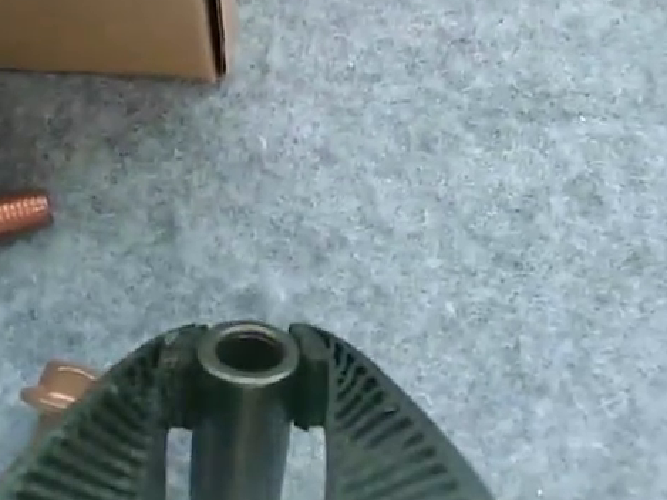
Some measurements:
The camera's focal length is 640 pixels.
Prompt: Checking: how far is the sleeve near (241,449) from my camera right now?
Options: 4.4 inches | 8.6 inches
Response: 4.4 inches

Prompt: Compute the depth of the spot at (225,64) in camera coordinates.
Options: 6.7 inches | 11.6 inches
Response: 6.7 inches

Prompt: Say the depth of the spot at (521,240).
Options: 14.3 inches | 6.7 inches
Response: 6.7 inches

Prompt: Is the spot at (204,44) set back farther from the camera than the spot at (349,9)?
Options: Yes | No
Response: No

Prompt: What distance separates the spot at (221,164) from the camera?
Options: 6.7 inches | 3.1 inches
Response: 6.7 inches

